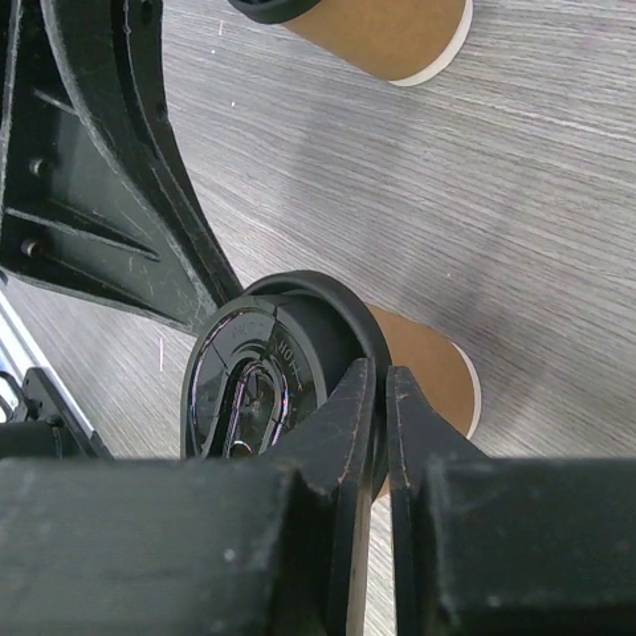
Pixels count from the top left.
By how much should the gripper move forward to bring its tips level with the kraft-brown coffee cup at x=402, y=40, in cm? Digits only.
15.8
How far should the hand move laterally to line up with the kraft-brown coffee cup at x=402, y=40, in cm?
0.7 to the right
